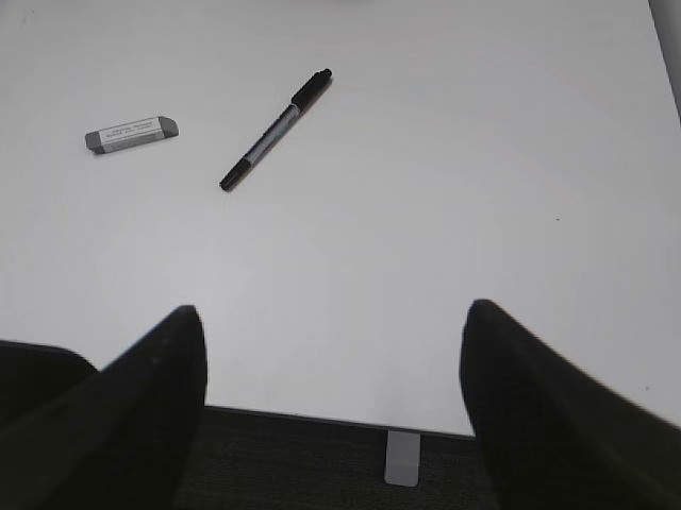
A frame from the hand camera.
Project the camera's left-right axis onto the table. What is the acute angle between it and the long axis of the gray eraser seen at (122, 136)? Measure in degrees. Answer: 21
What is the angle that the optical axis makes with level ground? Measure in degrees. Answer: 65
